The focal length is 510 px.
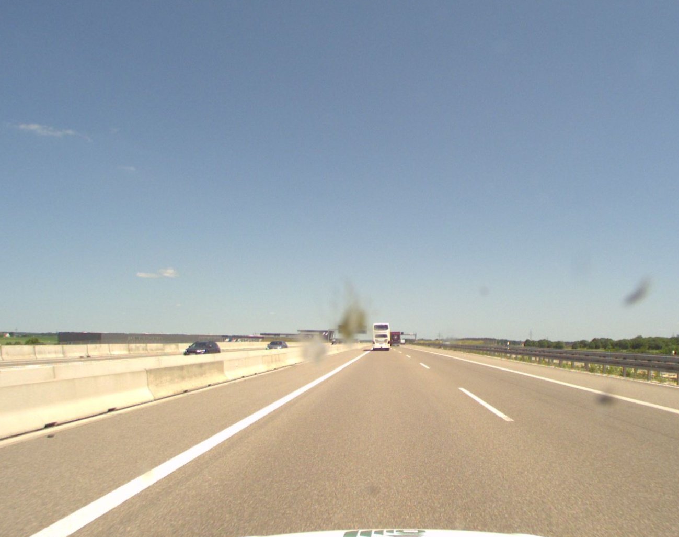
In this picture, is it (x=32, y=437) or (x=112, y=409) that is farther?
(x=112, y=409)

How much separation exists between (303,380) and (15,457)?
12712 mm

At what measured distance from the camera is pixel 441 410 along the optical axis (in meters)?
10.4

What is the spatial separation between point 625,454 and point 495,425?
2654 millimetres

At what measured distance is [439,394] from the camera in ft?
44.5

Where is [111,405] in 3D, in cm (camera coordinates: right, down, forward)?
(-496, 298, 1120)

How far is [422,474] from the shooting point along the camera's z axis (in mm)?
5403

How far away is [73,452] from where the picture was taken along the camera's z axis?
23.2 ft

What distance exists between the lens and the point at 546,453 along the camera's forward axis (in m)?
6.20

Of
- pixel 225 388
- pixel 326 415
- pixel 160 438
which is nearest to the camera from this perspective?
pixel 160 438

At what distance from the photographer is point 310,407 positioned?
456 inches

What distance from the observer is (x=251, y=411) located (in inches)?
429

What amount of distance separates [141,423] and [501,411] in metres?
7.09

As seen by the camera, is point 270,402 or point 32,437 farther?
point 270,402

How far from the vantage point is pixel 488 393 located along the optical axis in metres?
13.4

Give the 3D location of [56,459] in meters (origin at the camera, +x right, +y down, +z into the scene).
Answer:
(-3.70, 2.49, 6.69)

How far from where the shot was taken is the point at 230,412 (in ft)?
35.3

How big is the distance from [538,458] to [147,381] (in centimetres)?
1029

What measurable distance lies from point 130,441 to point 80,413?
119 inches

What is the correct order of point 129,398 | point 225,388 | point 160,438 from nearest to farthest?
point 160,438, point 129,398, point 225,388

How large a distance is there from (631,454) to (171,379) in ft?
39.8

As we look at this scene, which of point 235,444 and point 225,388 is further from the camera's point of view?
point 225,388

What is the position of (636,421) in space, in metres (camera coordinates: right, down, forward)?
(5.35, 2.70, 8.47)
